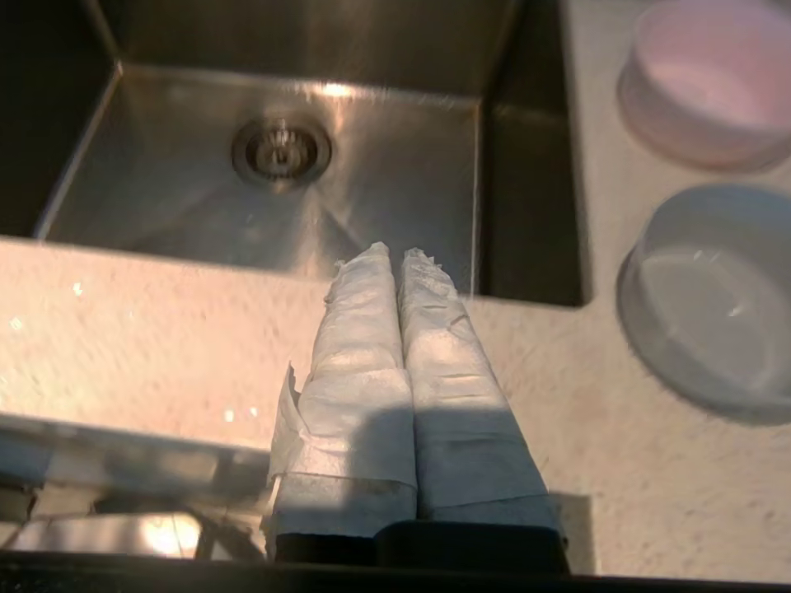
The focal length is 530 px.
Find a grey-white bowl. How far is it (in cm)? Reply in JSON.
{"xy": [741, 301], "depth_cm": 30.1}
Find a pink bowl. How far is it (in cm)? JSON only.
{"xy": [728, 78], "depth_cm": 37.4}
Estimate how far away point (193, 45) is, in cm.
66.1
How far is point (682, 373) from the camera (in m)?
0.260
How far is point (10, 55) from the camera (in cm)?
52.2
